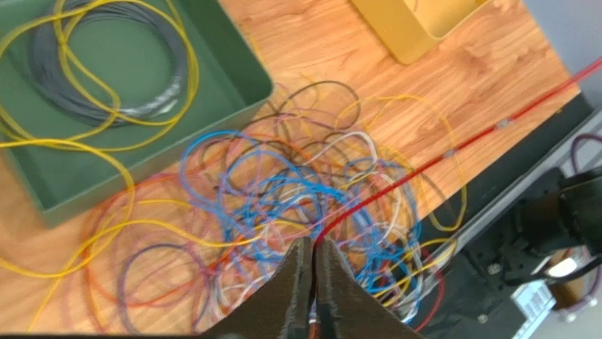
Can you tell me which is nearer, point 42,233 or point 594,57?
point 42,233

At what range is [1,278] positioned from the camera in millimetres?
330

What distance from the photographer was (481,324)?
1.531 ft

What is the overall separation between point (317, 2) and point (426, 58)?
0.144m

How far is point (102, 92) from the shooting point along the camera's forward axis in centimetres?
39.6

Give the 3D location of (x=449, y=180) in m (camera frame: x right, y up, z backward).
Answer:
(0.162, -0.013, -0.517)

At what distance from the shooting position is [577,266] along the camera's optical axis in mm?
541

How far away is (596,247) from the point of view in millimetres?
410

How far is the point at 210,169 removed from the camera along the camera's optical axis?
16.29 inches

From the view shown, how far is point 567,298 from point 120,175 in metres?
0.489

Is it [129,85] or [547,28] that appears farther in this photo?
[547,28]

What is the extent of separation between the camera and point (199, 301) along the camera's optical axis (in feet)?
1.226

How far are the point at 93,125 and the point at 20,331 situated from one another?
15.9cm

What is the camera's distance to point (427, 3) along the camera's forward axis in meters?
0.589

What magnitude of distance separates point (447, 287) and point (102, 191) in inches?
12.98

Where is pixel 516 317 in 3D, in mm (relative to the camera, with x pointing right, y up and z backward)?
(227, -156, -487)

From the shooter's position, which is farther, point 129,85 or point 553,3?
point 553,3

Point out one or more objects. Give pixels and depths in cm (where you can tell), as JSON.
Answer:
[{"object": "red cable", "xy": [546, 99]}, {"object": "yellow tray", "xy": [436, 7], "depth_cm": 59.4}]
